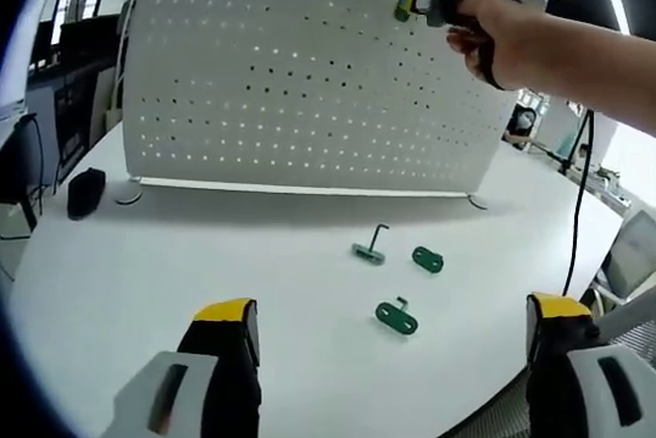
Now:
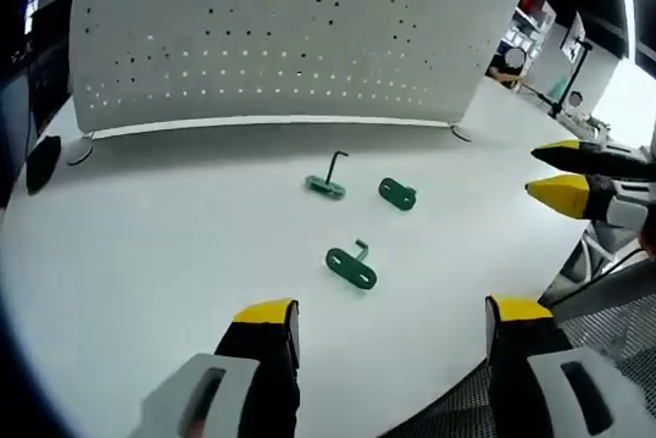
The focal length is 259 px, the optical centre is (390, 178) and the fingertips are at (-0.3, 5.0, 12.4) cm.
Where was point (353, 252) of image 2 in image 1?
[398, 306]
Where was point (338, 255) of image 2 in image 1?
[386, 308]
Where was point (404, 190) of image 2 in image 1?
[433, 256]
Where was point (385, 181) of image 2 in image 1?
[418, 248]
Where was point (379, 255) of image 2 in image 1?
[417, 308]
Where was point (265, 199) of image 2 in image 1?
[315, 262]
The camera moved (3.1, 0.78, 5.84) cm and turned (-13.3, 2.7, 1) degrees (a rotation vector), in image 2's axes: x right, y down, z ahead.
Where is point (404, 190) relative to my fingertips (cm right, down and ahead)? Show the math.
Match in image 1: (433, 256)
Lens distortion: too large to triangulate
Estimated depth ≈ 28.3 cm
Right of the camera = (x − centre x) × depth ÷ focal length = (404 − 390) × 28.3 ÷ 259 = 1.5 cm
Down from the camera = (y − centre y) × depth ÷ focal length = (190 − 178) × 28.3 ÷ 259 = 1.3 cm
Offset = (right, down, depth) − fingertips = (1.5, 1.3, 28.3) − (-0.3, 5.0, 12.4) = (1.8, -3.7, 15.9) cm
Between the fingers? no
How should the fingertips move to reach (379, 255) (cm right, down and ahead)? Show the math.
Match in image 1: (417, 308)
Lens distortion: too large to triangulate
Estimated depth ≈ 23.1 cm
Right of the camera ≈ -1.0 cm
Down from the camera ≈ 7.1 cm
Offset = (right, down, depth) − fingertips = (-1.0, 7.1, 23.1) − (-0.3, 5.0, 12.4) = (-0.7, 2.1, 10.7) cm
Between the fingers? no
